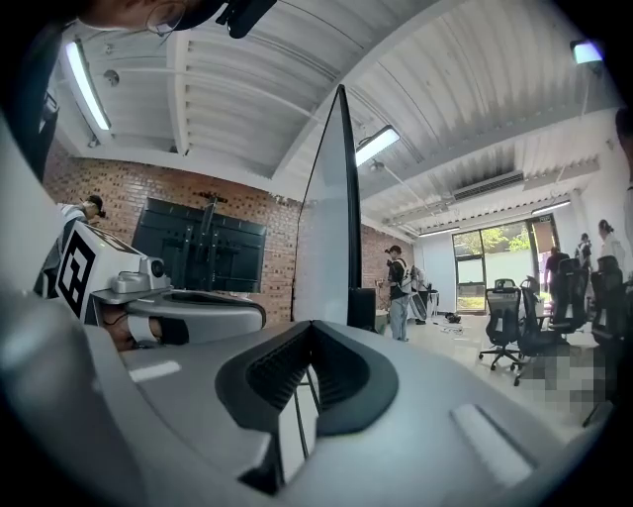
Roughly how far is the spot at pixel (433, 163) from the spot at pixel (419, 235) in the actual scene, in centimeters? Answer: 275.9
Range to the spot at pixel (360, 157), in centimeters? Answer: 138.8
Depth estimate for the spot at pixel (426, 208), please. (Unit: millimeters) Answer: 2621
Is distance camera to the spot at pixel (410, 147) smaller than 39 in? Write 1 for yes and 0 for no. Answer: 0
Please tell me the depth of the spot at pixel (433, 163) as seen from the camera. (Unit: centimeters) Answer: 154.7
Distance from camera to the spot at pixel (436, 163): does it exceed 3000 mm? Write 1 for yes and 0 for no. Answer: 0
